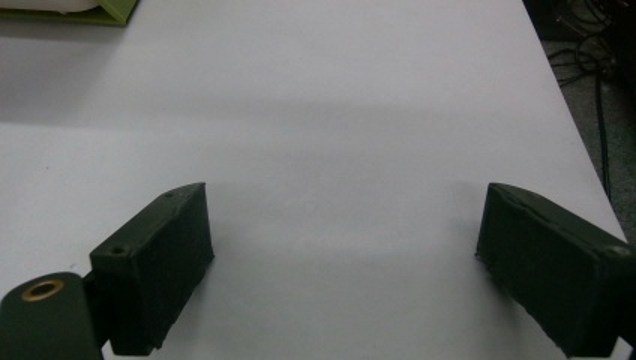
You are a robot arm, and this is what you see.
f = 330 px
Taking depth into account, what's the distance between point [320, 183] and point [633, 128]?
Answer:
That's roughly 1326 millimeters.
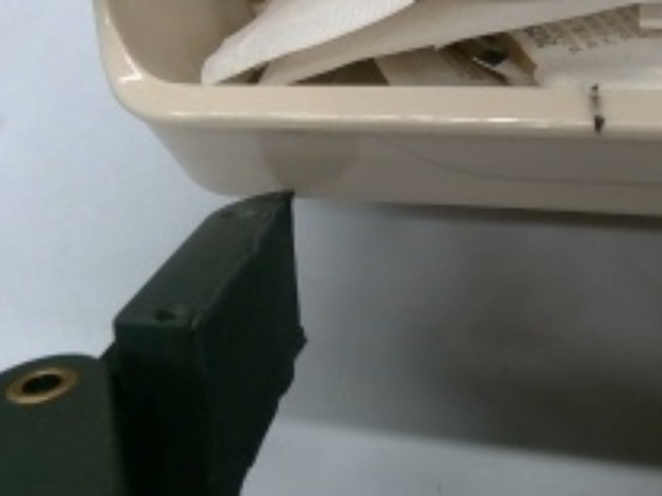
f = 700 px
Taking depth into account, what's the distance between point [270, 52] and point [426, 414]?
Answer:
That's roughly 68 millimeters.
